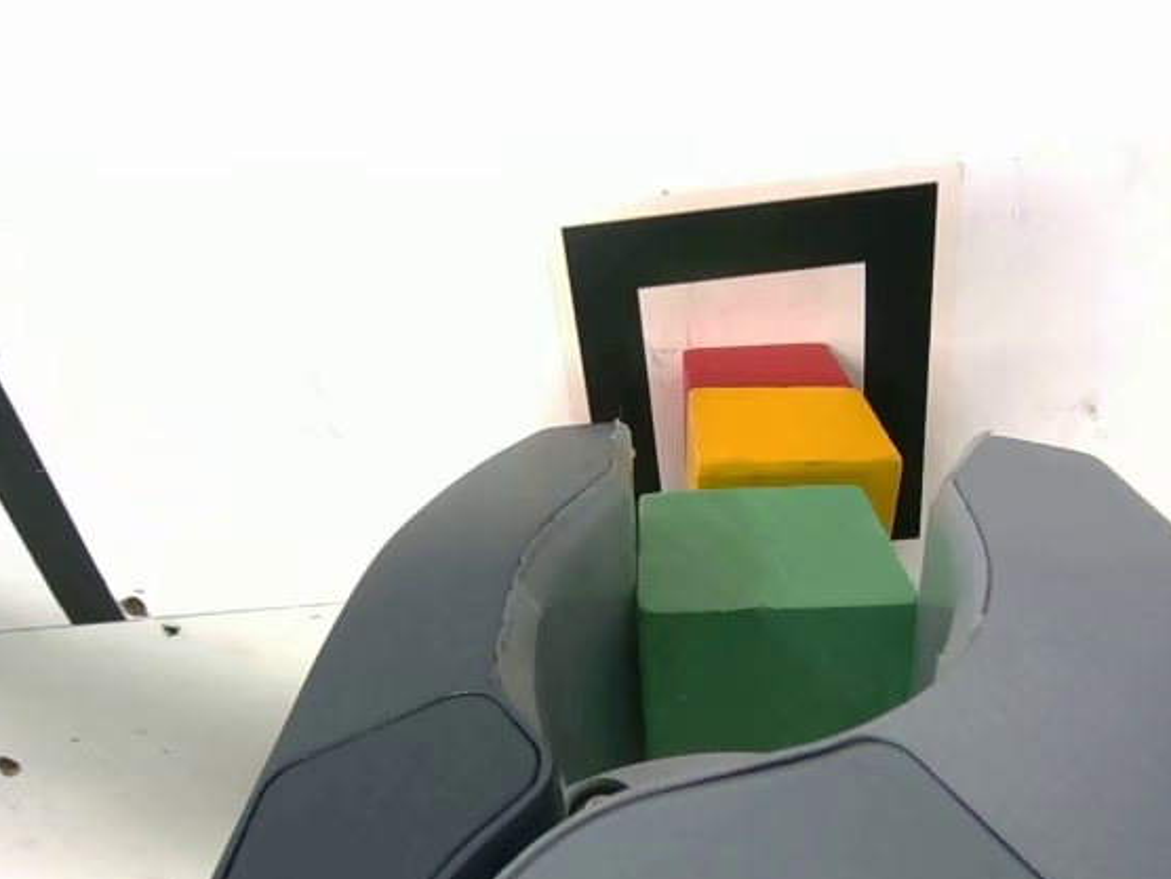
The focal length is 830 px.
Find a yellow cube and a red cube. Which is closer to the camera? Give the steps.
Yellow cube: pixel (792, 437), depth ≈ 17.2 cm
Red cube: pixel (763, 365), depth ≈ 21.6 cm
Compare the depths: 17.2 < 21.6
Answer: yellow cube
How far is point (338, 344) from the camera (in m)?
0.231
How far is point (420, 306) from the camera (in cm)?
22.6
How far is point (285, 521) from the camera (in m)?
0.259
